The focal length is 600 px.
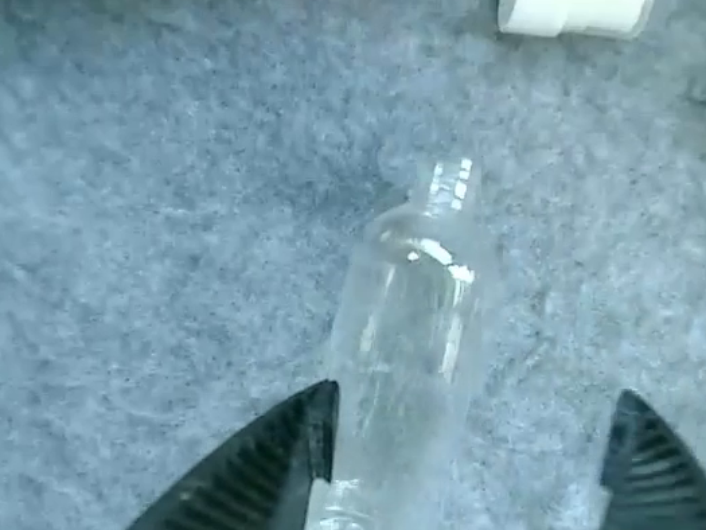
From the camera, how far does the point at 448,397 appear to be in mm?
184

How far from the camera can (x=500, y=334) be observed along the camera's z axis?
18.5cm

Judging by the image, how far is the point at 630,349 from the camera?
0.605 ft

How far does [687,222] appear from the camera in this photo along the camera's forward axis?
0.19 meters

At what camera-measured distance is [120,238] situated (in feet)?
0.62

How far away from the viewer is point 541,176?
187mm

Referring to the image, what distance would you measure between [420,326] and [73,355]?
10.5 centimetres

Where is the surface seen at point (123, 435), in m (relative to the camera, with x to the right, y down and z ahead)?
(-0.069, 0.051, 0.185)

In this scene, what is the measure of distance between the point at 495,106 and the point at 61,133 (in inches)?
5.20

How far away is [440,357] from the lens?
0.18 metres

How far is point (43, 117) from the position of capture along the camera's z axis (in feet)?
0.62

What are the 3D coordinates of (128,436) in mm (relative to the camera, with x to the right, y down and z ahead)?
(-67, 52, 185)

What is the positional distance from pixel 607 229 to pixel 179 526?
15.2cm

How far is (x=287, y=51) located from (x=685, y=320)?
0.489 feet

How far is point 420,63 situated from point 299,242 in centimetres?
6.7

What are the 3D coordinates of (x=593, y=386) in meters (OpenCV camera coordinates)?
(0.075, 0.038, 0.184)

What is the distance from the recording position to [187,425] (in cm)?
18.5
